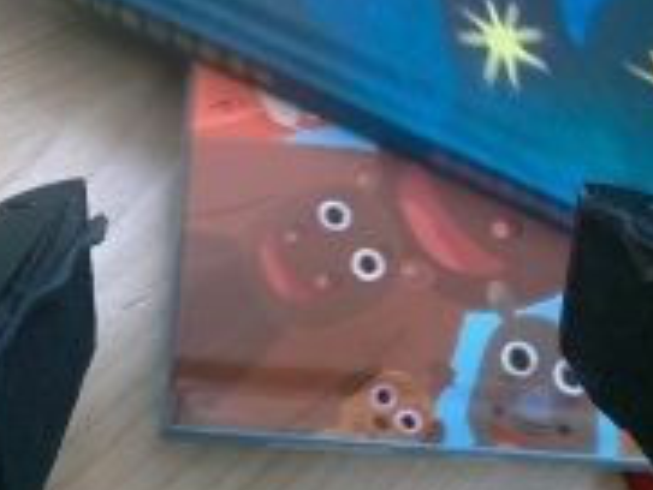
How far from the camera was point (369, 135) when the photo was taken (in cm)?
13.8

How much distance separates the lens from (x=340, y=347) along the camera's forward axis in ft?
0.407

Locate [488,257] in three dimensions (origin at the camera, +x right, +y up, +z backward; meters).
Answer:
(0.027, -0.002, -0.138)

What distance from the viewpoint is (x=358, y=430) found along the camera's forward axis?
0.396 feet

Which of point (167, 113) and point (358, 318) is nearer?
point (358, 318)

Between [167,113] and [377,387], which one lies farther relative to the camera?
[167,113]

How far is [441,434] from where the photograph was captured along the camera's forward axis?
12.5 cm

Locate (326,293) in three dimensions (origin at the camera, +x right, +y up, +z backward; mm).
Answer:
(0, -8, -126)

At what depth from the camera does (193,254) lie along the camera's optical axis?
12.1 cm

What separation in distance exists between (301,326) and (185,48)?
0.052m

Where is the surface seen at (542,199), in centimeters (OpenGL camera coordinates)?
(3.8, 0.8, -14.2)

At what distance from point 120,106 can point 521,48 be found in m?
0.077

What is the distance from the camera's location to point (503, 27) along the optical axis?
0.494ft

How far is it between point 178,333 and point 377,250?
0.119 feet

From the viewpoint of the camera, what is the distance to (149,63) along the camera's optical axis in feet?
0.503

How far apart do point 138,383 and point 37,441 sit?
0.184ft

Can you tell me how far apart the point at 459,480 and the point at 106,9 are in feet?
0.343

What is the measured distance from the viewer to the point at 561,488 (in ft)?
0.495

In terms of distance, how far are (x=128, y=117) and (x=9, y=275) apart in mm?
80

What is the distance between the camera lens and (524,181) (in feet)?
0.464
